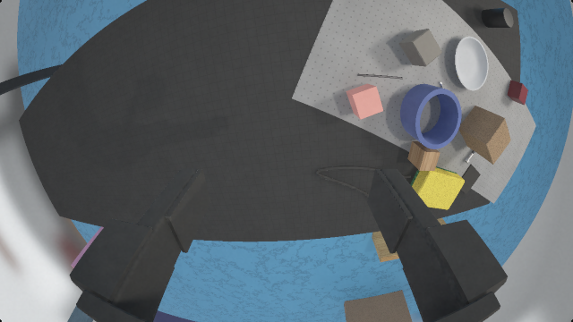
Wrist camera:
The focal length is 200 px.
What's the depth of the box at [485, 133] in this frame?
21.2 cm
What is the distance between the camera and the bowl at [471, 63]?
21.6 cm
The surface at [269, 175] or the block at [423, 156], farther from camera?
the surface at [269, 175]
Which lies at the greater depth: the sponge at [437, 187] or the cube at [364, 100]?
the sponge
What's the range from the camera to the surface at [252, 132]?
30.3 cm
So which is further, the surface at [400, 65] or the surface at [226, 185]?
the surface at [226, 185]
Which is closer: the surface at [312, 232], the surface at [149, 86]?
the surface at [149, 86]
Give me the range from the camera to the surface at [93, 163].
34.9 cm
